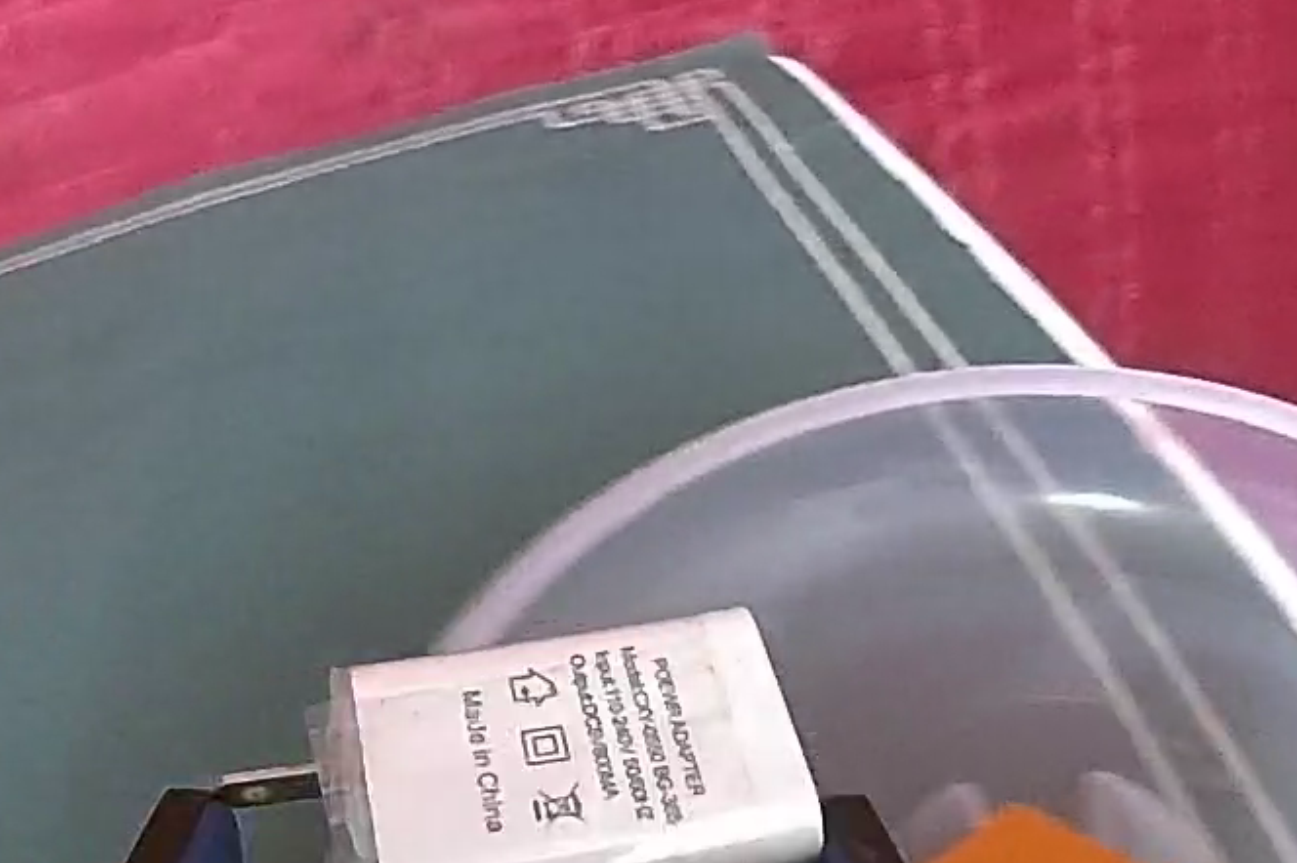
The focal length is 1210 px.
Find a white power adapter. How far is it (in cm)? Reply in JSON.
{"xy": [575, 811], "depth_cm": 10.9}
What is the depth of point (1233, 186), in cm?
66.2
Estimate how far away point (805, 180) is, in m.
0.42
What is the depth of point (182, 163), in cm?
61.8
